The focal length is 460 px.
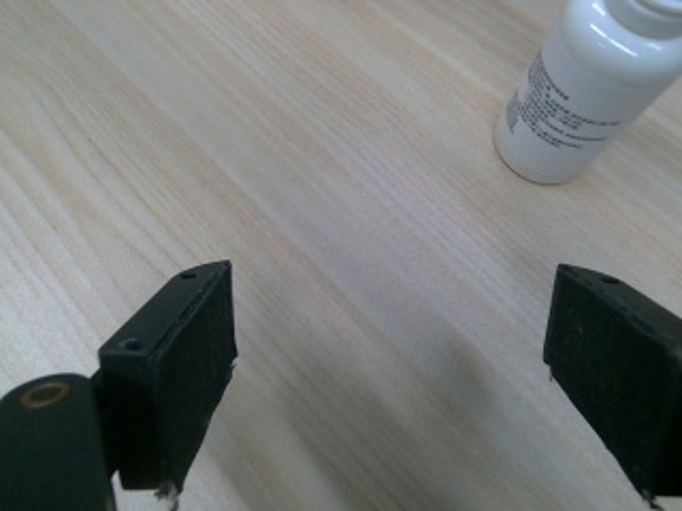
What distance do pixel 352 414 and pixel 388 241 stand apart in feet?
0.16

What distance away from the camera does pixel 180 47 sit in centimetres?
15.5

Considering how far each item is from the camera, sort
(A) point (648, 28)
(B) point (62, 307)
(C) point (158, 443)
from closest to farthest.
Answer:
(C) point (158, 443), (A) point (648, 28), (B) point (62, 307)

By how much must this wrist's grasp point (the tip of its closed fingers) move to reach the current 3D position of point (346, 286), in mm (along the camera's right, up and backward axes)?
(-8, -2, -18)

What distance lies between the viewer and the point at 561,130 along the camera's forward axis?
12.0cm

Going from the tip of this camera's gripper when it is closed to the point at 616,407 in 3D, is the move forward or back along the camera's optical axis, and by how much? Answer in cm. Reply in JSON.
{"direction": "back", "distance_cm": 3.9}

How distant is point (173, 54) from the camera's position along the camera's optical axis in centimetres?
15.4

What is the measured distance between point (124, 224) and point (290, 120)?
59 millimetres

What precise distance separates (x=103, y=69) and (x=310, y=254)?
9.3 cm

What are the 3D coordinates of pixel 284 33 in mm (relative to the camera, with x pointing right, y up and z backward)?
(-19, 77, -159)

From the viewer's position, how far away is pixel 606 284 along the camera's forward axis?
0.265 ft

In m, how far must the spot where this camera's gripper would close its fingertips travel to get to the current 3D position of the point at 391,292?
0.02

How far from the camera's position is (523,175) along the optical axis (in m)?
0.14

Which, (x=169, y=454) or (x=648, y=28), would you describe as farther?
(x=648, y=28)

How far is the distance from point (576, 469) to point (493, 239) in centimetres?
6.5

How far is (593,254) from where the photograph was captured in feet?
0.45

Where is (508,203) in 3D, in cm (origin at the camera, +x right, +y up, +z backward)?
(5.1, 1.6, -14.2)

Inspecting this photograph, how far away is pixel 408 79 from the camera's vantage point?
0.509 ft

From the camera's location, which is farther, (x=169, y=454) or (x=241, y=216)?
(x=241, y=216)

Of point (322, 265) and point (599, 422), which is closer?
point (599, 422)

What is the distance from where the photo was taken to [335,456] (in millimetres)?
116

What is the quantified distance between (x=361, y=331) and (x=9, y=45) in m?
0.15

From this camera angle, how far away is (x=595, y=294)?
78 mm

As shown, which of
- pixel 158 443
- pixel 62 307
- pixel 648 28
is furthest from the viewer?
pixel 62 307

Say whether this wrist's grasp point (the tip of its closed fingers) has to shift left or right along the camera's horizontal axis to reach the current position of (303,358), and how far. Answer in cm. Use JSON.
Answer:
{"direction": "left", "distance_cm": 2.0}

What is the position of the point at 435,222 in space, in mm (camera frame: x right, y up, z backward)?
(28, 10, -138)
